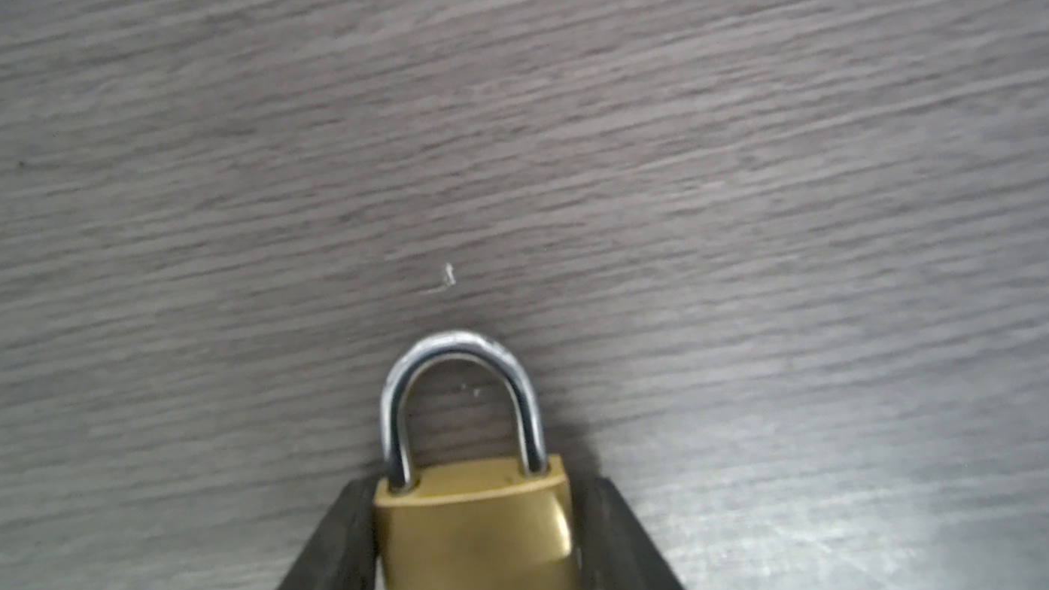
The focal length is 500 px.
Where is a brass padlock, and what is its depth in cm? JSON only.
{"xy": [473, 522], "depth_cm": 8.6}
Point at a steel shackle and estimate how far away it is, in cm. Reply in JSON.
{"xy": [458, 344], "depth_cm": 9.1}
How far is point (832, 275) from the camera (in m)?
0.091
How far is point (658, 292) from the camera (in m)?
0.093
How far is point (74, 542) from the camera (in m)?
0.104
